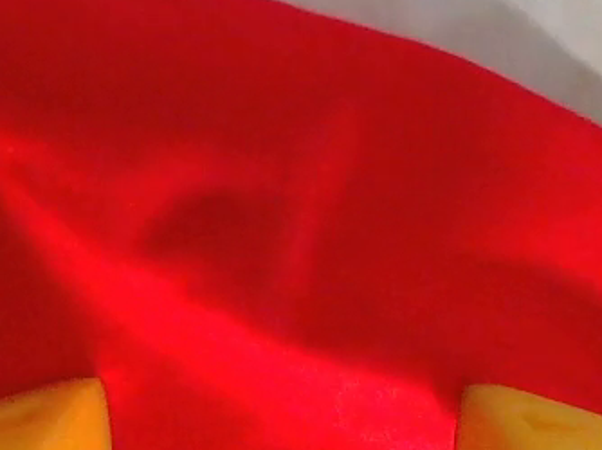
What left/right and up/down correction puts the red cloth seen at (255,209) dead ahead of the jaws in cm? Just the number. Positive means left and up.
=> [+0.4, +2.2]
